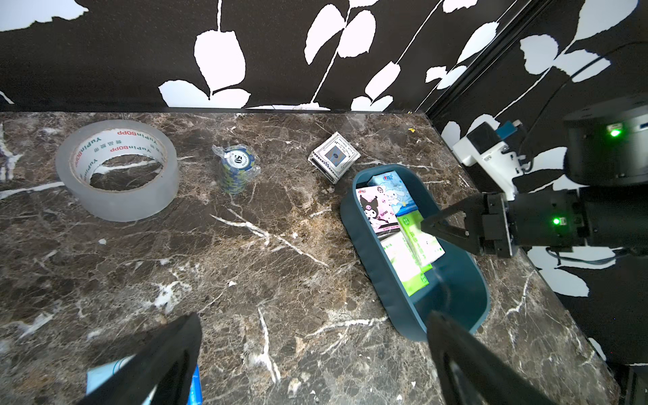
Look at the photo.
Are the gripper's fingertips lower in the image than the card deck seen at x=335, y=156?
yes

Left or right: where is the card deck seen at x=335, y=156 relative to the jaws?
right

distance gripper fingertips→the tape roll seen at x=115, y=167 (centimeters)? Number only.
31.2

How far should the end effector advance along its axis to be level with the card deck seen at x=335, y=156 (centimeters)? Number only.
33.8

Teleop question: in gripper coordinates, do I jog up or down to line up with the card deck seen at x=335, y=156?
down

